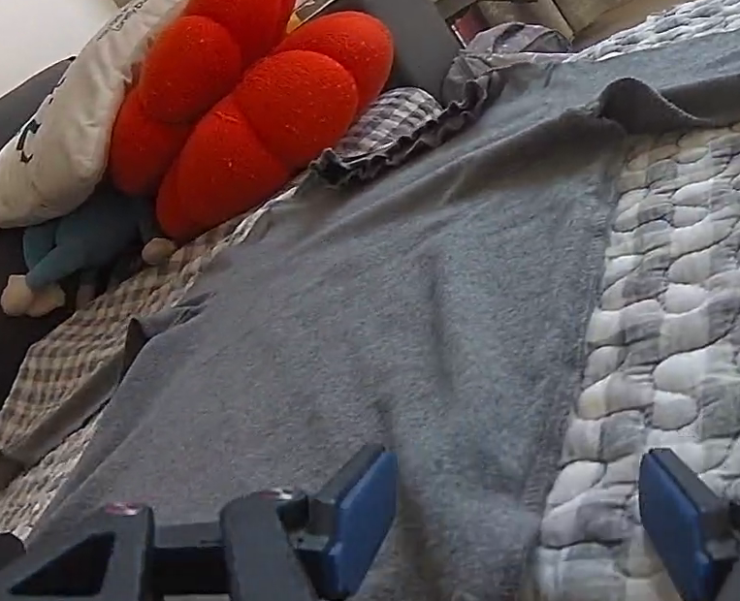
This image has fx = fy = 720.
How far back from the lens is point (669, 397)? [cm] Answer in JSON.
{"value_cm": 17.7}
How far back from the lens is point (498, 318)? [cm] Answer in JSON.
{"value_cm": 25.6}
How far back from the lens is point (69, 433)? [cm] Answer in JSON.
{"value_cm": 58.6}
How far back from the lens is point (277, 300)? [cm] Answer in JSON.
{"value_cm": 44.5}
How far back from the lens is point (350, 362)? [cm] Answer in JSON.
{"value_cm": 30.6}
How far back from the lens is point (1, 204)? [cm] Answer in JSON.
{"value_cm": 93.8}
